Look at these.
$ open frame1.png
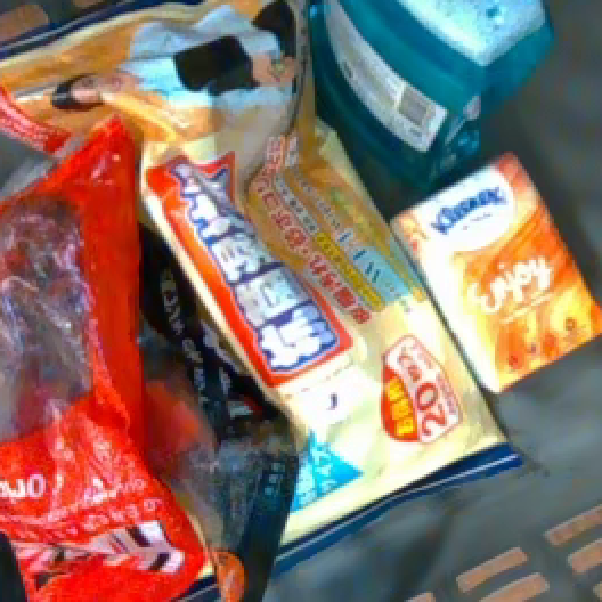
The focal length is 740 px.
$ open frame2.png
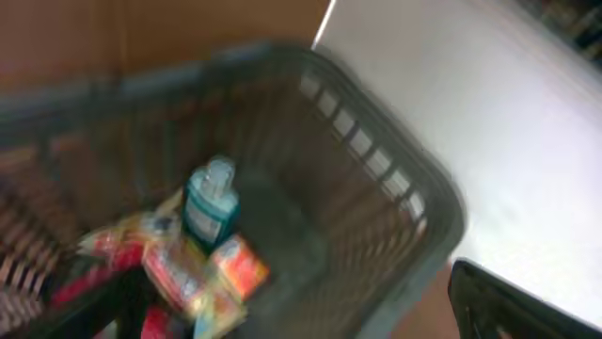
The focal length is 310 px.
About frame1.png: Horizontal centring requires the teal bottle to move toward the left.
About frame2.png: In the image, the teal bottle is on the left.
